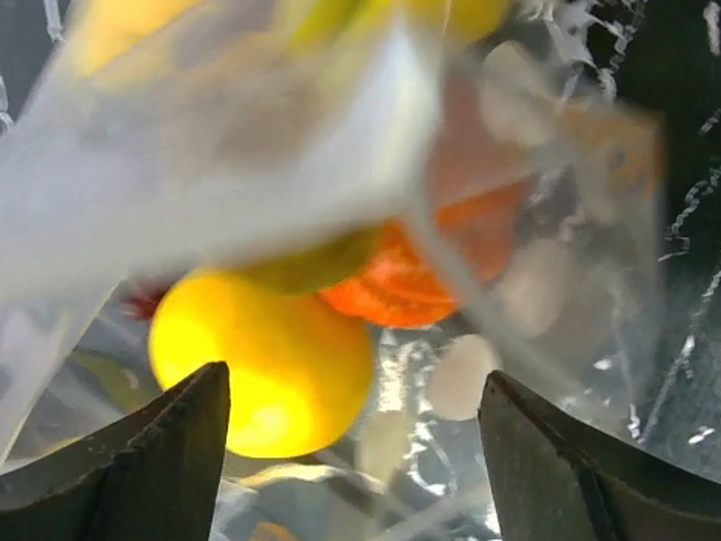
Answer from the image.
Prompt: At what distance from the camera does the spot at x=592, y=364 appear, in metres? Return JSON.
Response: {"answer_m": 0.198}

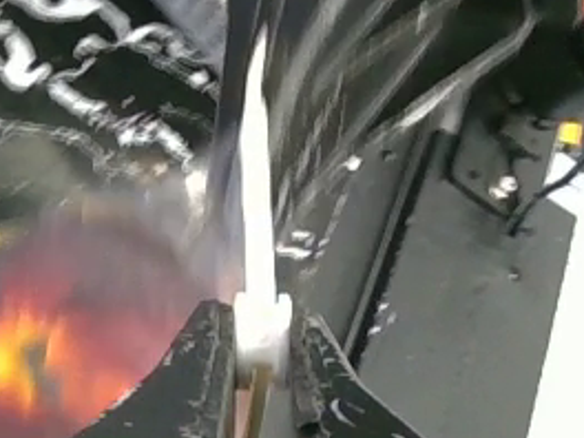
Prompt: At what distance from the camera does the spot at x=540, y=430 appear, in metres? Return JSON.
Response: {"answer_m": 0.507}

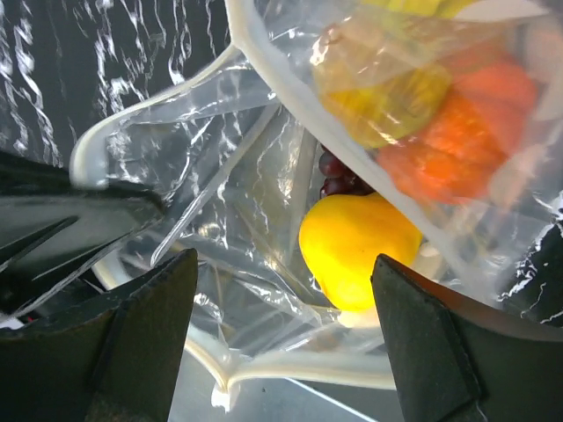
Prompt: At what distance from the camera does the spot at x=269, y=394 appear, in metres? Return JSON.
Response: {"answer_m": 0.508}

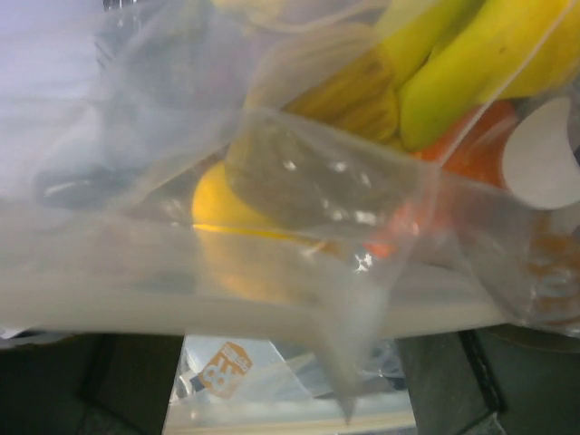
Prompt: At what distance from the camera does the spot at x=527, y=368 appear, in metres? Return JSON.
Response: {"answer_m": 0.080}

